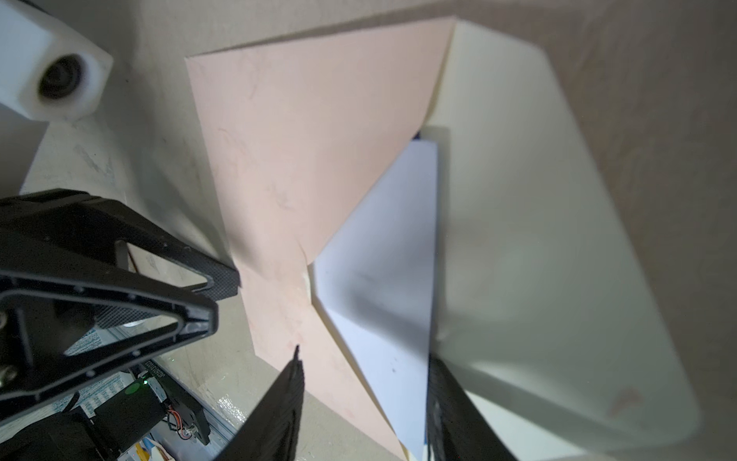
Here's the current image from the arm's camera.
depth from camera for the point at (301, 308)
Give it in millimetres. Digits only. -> 129
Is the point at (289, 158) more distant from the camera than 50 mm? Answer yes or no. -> Yes.
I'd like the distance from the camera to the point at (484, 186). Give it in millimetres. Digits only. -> 68
